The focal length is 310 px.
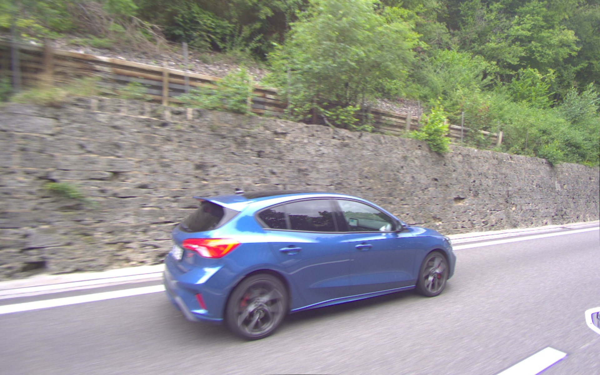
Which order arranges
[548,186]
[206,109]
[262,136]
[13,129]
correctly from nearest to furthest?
[13,129], [206,109], [262,136], [548,186]

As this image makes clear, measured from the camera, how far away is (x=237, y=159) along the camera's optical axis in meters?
6.89

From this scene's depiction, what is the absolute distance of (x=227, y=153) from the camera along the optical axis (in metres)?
6.79

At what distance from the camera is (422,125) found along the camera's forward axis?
1127 cm

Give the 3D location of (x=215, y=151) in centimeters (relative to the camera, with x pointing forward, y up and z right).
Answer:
(664, 79, -187)

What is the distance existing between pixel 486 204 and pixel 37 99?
1329 centimetres

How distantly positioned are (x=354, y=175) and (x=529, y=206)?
31.7 feet

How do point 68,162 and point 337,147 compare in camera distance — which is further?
point 337,147

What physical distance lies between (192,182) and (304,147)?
2.92 m

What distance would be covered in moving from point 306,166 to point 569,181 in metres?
16.6

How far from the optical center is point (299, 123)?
795 centimetres

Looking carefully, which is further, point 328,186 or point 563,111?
point 563,111

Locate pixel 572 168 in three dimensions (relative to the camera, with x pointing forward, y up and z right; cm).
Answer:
(1705, 112, 1495)

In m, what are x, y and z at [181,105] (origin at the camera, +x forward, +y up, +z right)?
(7.22, 1.90, -2.84)

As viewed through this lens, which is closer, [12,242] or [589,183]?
[12,242]

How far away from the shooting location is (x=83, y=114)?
18.2 feet

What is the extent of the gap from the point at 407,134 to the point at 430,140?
36.4 inches

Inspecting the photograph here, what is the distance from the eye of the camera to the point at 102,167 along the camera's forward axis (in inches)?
219

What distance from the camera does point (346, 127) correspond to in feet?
30.4

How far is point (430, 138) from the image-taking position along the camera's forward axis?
10.5 meters

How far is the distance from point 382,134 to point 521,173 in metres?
8.45

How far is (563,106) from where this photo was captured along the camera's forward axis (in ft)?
69.3

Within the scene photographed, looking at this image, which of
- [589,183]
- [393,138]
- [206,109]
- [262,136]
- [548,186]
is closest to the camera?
[206,109]
